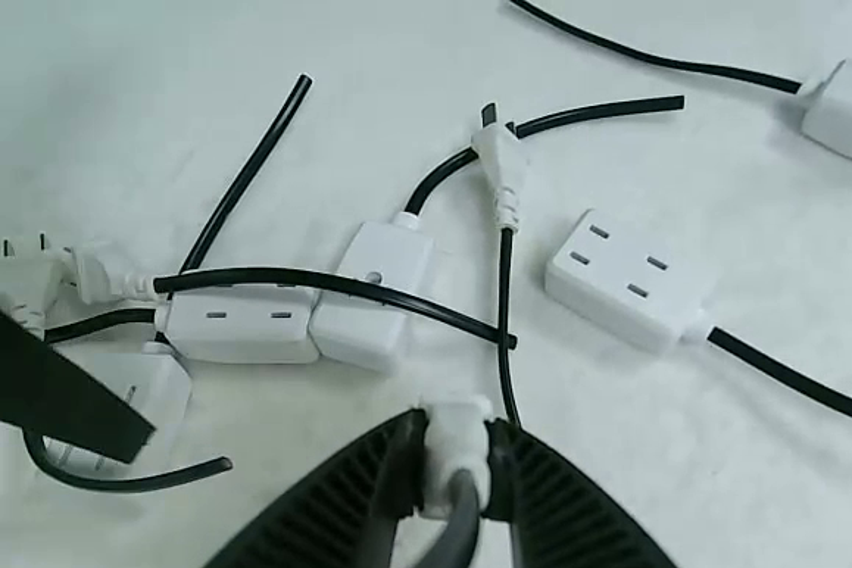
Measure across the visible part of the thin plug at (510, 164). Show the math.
Real span ≈ 1.7 cm
Opposite edges: (486, 172), (527, 160)
Apparent span = √((527 − 486)² + (172 − 160)²) = 43 px
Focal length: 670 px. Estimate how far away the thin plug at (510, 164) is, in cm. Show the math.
Depth = focal length × real span ÷ apparent span = 670 × 1.7 ÷ 43 = 26.5 cm
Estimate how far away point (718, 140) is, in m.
0.26
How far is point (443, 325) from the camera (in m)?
0.23
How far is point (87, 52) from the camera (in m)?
0.33
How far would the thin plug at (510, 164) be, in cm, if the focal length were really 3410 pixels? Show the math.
Depth = focal length × real span ÷ apparent span = 3410 × 1.7 ÷ 43 = 134.8 cm
